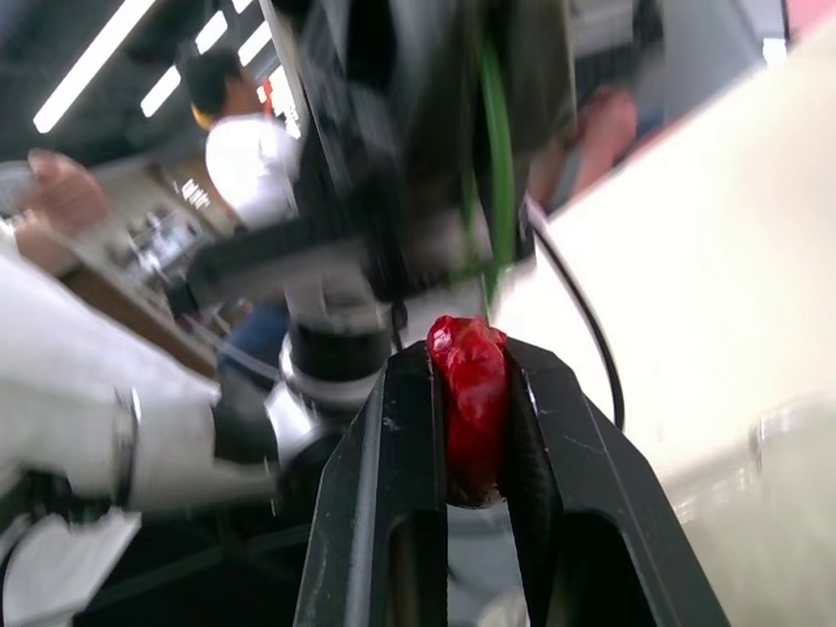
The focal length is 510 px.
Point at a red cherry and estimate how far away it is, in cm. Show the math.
Pixel: (468, 372)
Edges: (465, 317), (477, 505)
Size in the image = sqrt((477 - 465)^2 + (505 - 317)^2) = 188 px
Physical size: about 2.9 cm
Depth = focal length * physical size / size in the image = 510 * 2.9 / 188 = 7.9 cm
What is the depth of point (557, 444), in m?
0.063
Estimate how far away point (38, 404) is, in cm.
23.1
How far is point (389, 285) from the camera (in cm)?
11.8
